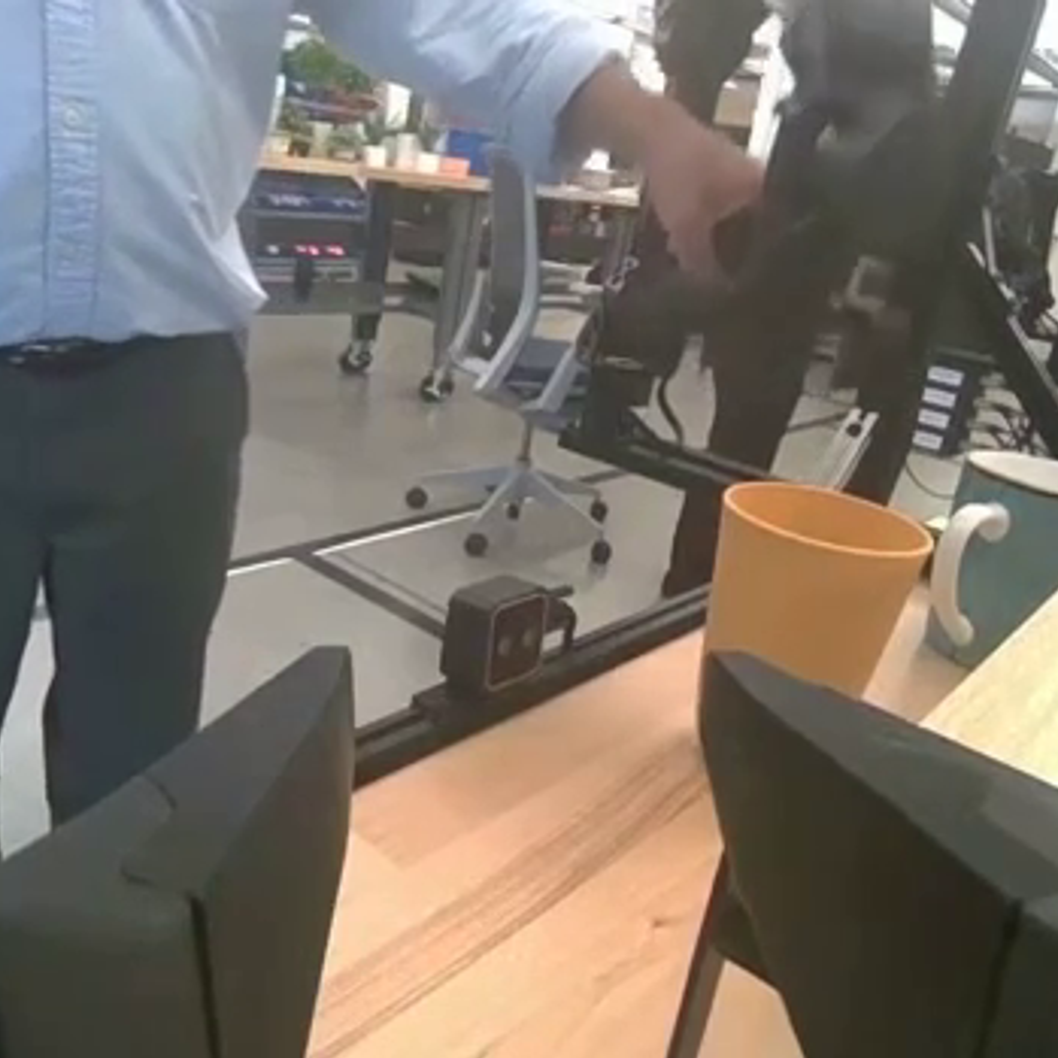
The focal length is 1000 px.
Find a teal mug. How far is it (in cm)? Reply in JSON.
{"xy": [1029, 541], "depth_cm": 55.1}
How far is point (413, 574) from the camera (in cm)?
266.2
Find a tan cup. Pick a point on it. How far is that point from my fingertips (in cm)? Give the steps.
Where the fingertips would meet: at (519, 712), depth ≈ 10.9 cm
Tan cup: at (816, 586), depth ≈ 38.8 cm
Ahead = object depth − fingertip depth = 38.8 − 10.9 = 27.9 cm
Right of the fingertips ≈ 14.4 cm
Down from the fingertips ≈ -0.2 cm
Distance = √(ahead² + right² + down²) = √(27.9² + 14.4² + (-0.2)²) = 31.4 cm
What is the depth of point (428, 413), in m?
4.224
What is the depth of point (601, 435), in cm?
91.8
